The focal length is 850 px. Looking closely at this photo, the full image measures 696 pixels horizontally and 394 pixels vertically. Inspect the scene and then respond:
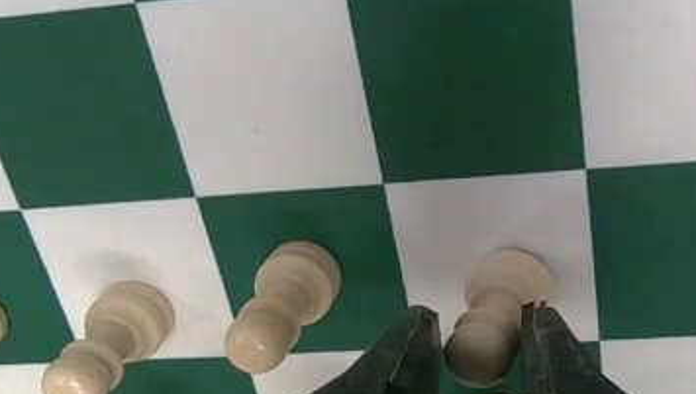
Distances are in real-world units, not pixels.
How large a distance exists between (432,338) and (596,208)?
0.123 ft

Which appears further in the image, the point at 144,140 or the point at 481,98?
the point at 144,140

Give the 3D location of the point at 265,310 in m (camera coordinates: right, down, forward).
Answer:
(-0.013, 0.020, 0.152)

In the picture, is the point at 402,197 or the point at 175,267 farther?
the point at 175,267

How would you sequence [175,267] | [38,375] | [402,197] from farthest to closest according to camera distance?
1. [38,375]
2. [175,267]
3. [402,197]

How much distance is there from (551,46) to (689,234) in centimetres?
4.3

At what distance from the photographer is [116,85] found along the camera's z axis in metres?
0.163

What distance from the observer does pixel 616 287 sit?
0.154 m

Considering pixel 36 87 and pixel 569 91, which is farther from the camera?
pixel 36 87

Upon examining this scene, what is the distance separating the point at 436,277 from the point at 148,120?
0.197ft

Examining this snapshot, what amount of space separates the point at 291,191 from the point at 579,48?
6.0 cm

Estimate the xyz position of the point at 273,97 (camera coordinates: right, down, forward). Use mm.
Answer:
(-12, -18, 156)

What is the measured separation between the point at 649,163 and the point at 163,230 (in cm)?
9.4

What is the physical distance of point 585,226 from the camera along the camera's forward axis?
151 millimetres

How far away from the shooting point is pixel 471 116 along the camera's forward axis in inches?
5.80

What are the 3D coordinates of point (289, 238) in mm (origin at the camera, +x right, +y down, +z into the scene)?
(-10, 8, 169)

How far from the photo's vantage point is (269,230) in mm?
169

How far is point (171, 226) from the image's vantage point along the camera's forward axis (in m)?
0.174

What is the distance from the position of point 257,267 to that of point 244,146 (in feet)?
0.085

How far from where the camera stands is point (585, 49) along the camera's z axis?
0.137 meters

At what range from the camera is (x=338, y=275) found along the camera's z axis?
0.167 m

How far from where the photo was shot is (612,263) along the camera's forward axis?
0.153m

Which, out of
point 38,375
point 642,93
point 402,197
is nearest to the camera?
point 642,93
